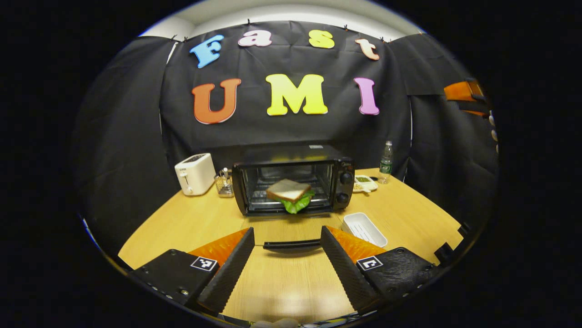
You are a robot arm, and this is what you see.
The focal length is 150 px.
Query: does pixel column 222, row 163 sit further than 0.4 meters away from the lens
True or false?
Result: true
